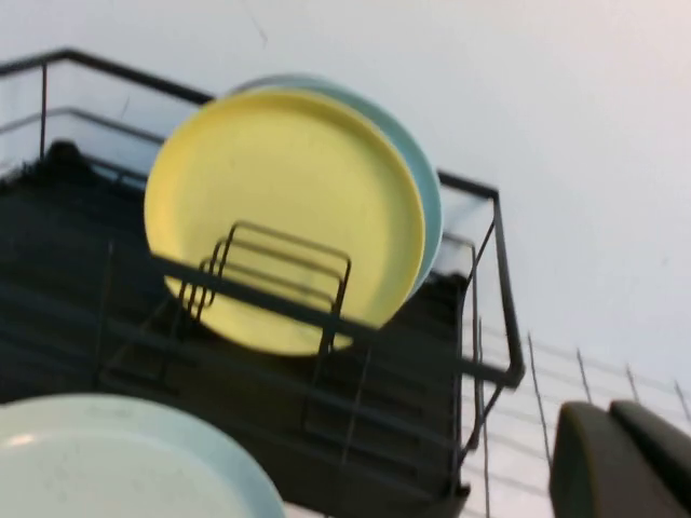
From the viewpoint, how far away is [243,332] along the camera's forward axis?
457mm

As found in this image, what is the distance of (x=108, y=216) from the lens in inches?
22.04

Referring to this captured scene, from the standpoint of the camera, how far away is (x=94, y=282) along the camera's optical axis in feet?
1.574

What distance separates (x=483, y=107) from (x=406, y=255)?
0.179m

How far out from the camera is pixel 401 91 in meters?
0.547

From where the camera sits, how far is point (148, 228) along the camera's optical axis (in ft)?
1.386

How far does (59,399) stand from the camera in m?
0.355

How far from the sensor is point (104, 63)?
1.808ft

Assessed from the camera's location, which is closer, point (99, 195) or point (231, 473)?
point (231, 473)

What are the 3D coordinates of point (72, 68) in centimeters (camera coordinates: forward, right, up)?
(57.1, -22.9, 17.2)

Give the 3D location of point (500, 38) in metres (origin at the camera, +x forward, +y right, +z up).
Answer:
(0.518, 0.129, 0.180)

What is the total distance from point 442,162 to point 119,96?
29.0 centimetres

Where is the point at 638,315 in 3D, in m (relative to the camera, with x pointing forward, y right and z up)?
(0.621, 0.285, -0.047)

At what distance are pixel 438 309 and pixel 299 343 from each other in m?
0.171

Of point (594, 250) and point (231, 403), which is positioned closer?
point (231, 403)

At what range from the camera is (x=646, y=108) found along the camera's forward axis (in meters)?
0.531

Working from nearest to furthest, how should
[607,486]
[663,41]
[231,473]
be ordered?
[607,486], [231,473], [663,41]

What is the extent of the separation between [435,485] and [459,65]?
0.327 meters

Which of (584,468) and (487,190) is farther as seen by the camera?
(487,190)

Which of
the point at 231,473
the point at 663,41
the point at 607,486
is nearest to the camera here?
the point at 607,486

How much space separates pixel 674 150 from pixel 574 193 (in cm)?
8.3

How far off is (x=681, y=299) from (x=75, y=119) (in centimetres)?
57.9

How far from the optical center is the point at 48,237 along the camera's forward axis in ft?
1.665
